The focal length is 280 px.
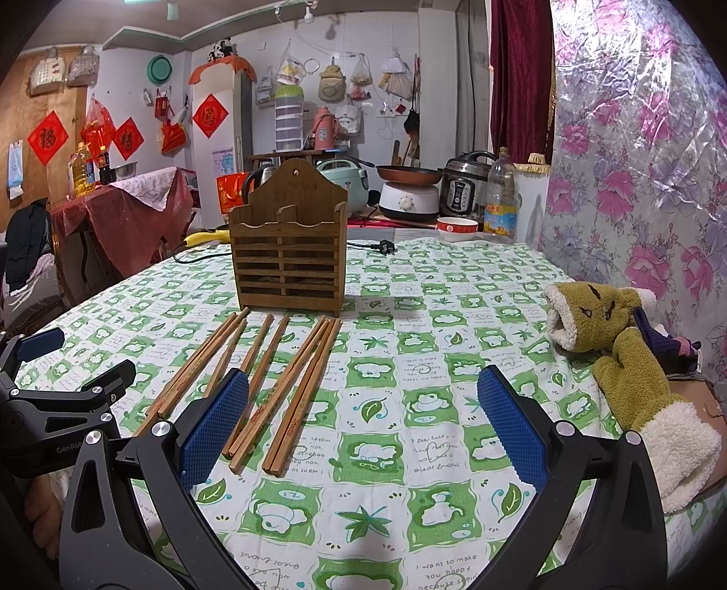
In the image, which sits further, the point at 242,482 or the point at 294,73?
the point at 294,73

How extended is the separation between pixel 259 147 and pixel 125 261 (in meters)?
1.731

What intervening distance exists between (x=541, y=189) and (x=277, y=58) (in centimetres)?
264.1

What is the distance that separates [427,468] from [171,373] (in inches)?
9.77

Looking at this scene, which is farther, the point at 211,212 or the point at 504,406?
the point at 211,212

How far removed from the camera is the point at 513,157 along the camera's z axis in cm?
88.5

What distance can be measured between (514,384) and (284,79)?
9.367 ft

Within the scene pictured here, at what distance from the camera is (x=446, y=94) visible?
5.955 ft

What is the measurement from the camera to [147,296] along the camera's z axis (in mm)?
380

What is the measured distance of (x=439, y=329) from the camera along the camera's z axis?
1.040 feet

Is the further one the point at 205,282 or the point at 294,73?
the point at 294,73

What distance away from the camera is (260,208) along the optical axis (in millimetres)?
363

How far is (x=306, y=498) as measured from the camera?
0.132 meters

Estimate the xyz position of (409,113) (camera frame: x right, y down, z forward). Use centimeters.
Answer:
(40.0, -156.1, 209.0)

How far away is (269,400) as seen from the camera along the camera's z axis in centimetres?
20.7

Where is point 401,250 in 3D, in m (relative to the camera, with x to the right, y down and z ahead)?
(0.085, -0.090, 0.624)

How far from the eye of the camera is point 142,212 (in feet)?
4.236
